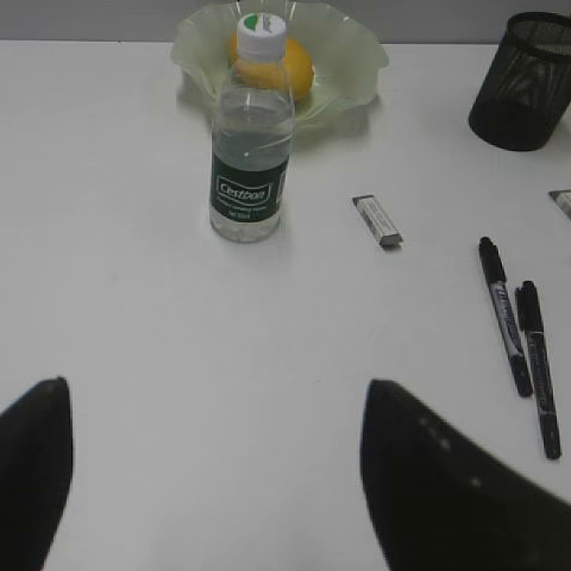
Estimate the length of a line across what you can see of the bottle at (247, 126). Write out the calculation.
True size ~ 5.6 cm
Endpoints: (213, 122), (292, 132)
Apparent size = sqrt((292 - 213)**2 + (132 - 122)**2) = 80 px
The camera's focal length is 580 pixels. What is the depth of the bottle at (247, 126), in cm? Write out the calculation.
Distance from the camera = focal length * true size / apparent size = 580 * 5.6 / 80 = 40.6 cm
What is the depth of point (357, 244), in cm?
48.2
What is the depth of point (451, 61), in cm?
67.4
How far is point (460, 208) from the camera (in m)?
0.513
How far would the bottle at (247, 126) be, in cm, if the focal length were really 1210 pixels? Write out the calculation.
Distance from the camera = focal length * true size / apparent size = 1210 * 5.6 / 80 = 84.7 cm
